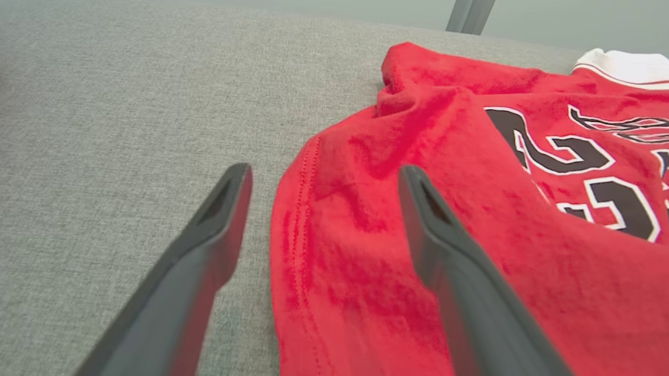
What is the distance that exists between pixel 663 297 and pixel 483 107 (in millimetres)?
125

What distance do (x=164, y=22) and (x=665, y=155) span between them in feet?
1.249

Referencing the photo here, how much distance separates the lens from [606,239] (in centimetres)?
15.4

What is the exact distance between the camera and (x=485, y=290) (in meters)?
0.071

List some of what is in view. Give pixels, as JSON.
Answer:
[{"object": "jersey", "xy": [506, 237]}]

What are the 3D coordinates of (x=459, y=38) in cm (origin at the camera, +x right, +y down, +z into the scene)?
(13.0, -15.6, 37.7)

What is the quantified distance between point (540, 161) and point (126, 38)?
312 millimetres

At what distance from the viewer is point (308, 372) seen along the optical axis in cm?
12.9

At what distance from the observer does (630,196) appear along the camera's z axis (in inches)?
8.02

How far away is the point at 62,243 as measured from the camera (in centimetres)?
15.4

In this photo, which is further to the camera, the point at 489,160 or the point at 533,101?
the point at 533,101

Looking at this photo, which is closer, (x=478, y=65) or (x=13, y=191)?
(x=13, y=191)

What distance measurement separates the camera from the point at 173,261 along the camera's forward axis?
0.235 feet

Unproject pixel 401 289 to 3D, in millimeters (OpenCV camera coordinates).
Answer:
(26, 39, 148)

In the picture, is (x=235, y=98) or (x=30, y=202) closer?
(x=30, y=202)

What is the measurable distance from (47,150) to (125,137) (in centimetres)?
4.0

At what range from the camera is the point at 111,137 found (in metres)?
0.198

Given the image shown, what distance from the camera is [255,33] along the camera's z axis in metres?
0.309
